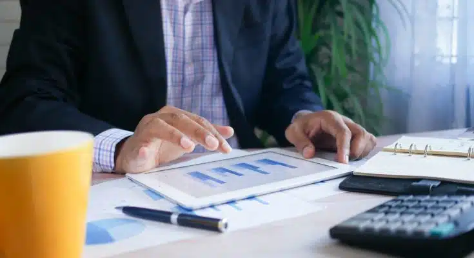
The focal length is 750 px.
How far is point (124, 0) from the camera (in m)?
1.164
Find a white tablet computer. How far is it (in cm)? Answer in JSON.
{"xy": [238, 177], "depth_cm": 88.2}
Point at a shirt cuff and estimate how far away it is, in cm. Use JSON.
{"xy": [107, 149], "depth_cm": 95.9}
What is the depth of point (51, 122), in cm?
102.9
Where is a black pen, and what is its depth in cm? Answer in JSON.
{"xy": [176, 218], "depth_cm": 73.3}
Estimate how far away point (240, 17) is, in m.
1.263
